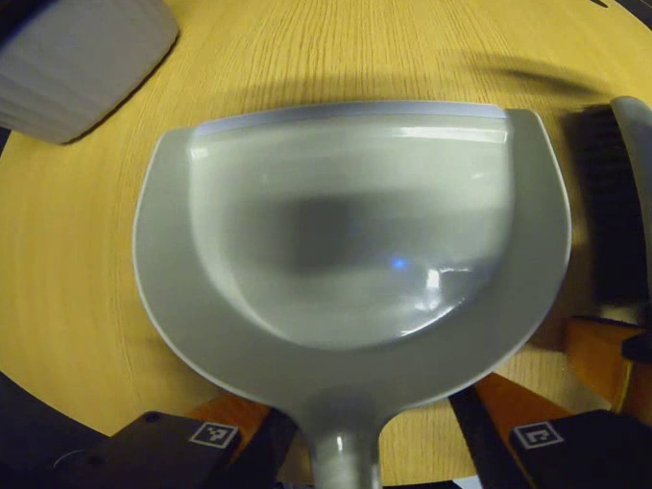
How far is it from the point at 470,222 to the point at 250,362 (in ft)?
0.406

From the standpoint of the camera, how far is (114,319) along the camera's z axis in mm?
144

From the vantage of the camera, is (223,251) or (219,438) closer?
(219,438)

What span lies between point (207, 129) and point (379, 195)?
102mm

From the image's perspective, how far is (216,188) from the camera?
0.150 m

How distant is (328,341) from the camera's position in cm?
13.3

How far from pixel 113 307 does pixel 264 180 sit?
0.120 m

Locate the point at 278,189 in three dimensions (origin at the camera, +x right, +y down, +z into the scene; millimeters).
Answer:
(-23, -30, 147)

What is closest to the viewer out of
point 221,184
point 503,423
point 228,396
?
point 503,423

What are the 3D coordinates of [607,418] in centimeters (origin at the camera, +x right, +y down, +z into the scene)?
(8.5, 6.2, 4.9)

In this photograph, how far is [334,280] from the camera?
0.140m

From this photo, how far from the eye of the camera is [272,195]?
0.147 meters

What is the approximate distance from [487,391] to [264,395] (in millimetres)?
86

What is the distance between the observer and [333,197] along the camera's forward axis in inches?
5.68

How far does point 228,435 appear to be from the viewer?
0.241 ft

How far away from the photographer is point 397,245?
139 mm

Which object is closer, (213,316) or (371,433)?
(371,433)

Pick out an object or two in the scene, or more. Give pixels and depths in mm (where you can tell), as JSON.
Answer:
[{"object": "white ribbed garbage bin", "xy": [68, 64]}, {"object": "wooden table", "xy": [339, 17]}, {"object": "small broom", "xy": [649, 199]}, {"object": "grey dustpan", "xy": [349, 229], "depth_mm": 142}]
